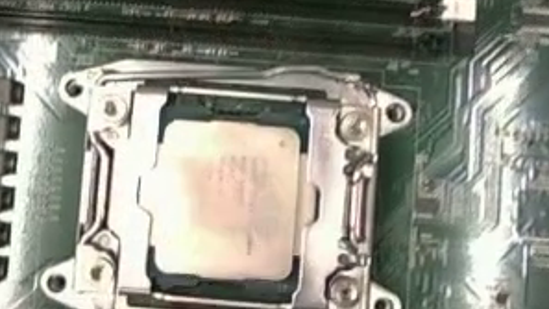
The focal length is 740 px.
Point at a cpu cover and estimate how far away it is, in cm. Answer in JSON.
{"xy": [339, 189], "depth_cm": 20.7}
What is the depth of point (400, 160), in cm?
21.4
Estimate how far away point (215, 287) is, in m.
0.21
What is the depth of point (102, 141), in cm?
21.0
